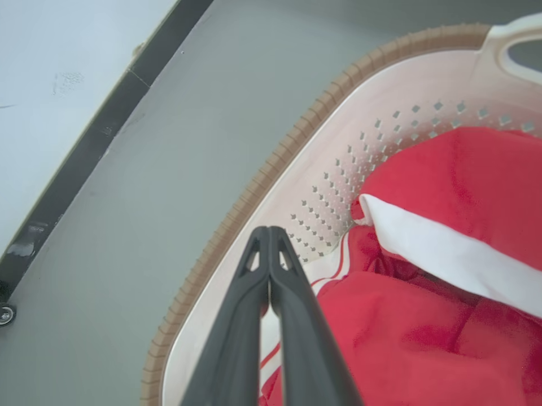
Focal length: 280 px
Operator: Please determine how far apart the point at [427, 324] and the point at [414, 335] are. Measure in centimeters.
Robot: Approximately 1 cm.
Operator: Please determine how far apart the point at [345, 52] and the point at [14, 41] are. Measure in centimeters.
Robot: Approximately 44 cm.
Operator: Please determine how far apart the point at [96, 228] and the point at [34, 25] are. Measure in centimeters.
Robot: Approximately 30 cm.
